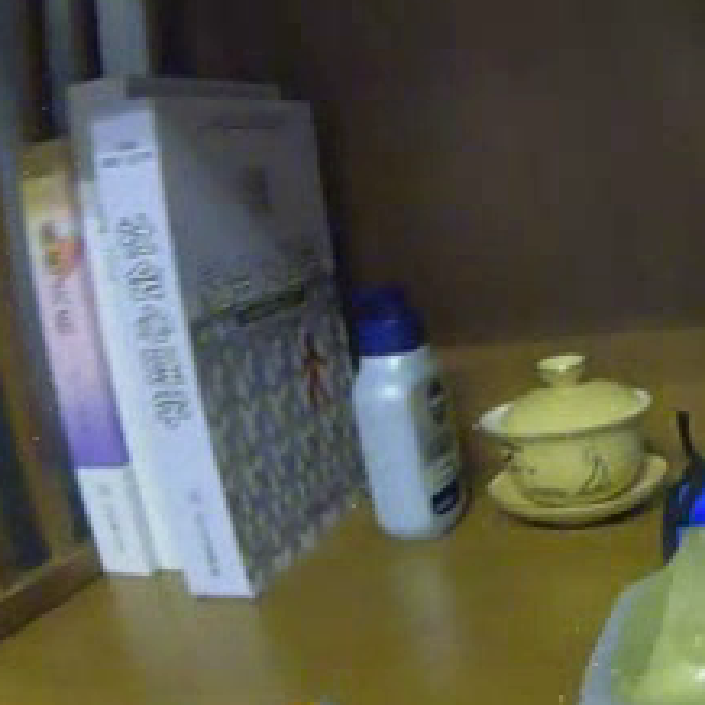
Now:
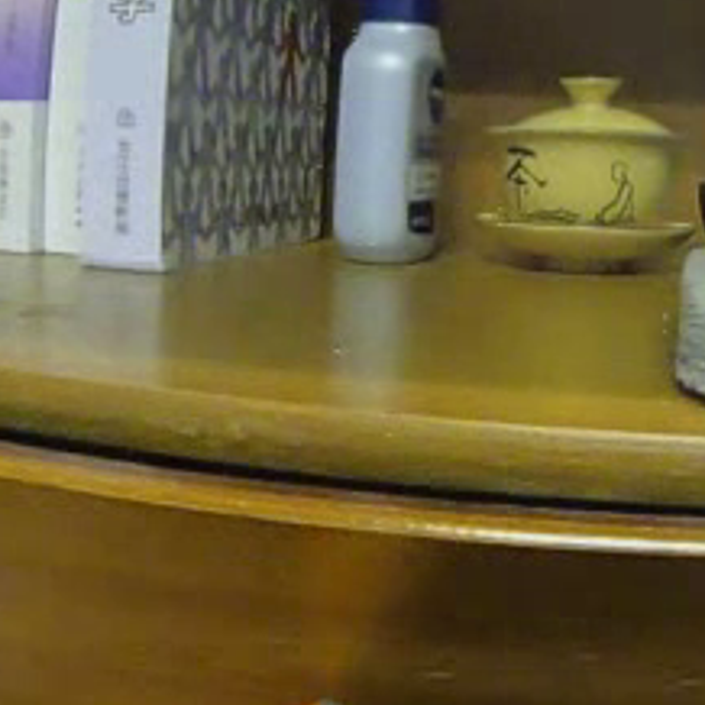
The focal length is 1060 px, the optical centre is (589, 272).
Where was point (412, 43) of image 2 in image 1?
[406, 371]
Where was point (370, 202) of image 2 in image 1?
[401, 502]
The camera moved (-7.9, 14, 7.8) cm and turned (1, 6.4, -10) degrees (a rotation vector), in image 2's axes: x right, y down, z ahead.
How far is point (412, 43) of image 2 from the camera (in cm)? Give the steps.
In image 1: (406, 371)
Lens distortion: too large to triangulate
Depth ≈ 39.5 cm
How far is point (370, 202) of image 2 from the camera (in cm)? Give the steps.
In image 1: (401, 502)
Lens distortion: too large to triangulate
Depth ≈ 39.2 cm
